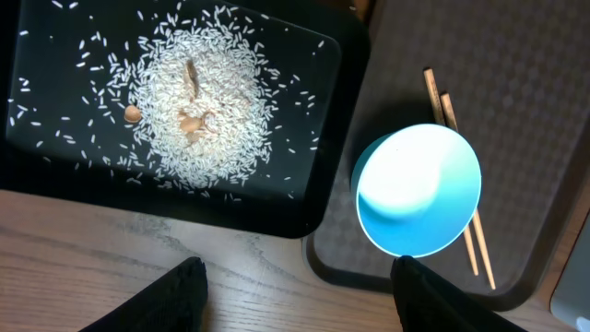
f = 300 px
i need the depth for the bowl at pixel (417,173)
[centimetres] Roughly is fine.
around 30 cm
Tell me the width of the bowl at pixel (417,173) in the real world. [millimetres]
around 117 mm
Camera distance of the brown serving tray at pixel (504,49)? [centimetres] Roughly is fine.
around 30 cm
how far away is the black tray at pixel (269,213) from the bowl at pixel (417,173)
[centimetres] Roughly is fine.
around 15 cm
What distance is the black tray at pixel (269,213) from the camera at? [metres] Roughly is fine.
around 0.28 m
